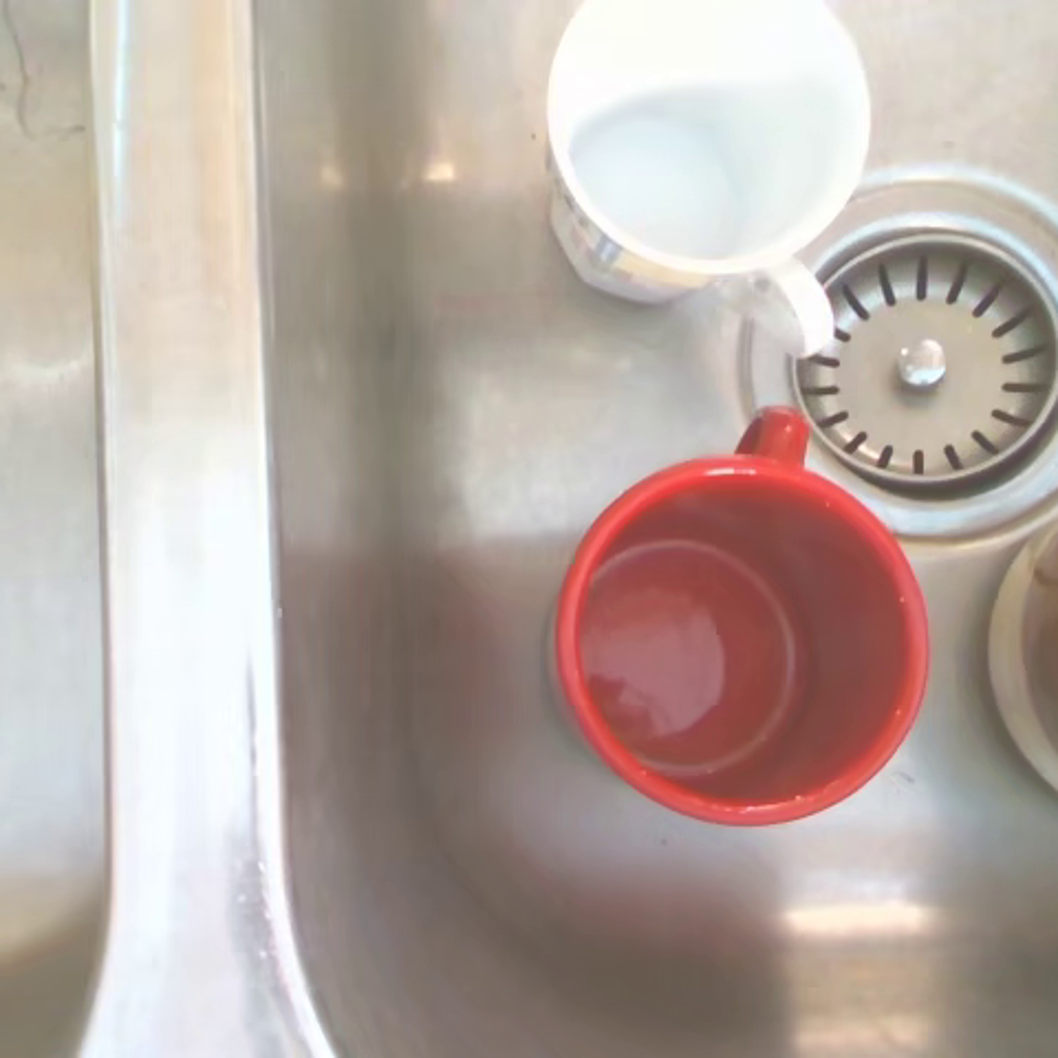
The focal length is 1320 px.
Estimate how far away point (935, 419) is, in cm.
42.8
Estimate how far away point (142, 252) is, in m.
0.231
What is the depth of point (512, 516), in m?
0.423
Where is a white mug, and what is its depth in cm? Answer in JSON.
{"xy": [710, 142], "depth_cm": 41.1}
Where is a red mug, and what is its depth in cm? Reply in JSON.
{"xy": [743, 638], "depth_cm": 41.6}
